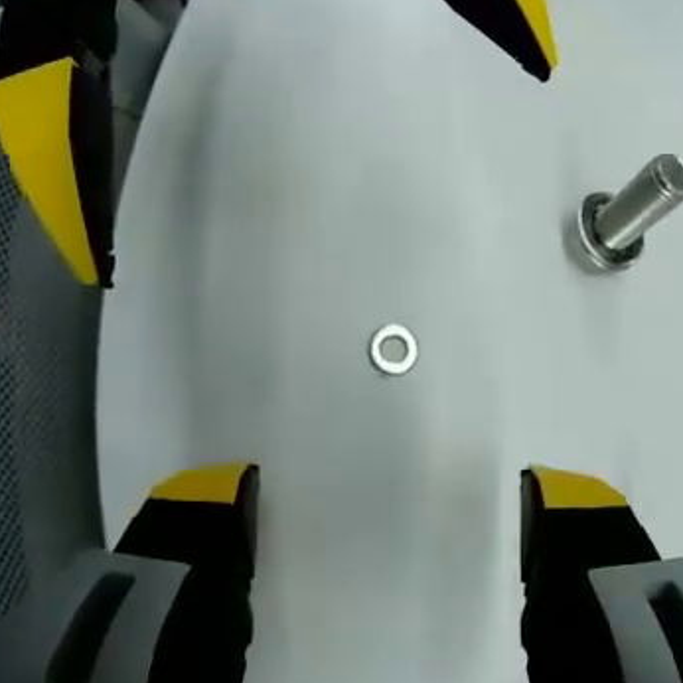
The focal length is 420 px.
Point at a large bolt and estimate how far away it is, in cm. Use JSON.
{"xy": [614, 222], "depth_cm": 14.7}
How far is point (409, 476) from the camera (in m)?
0.148
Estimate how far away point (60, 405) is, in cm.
16.1
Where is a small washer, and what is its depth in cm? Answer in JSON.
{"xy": [393, 368], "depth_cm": 16.0}
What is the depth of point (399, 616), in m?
0.130
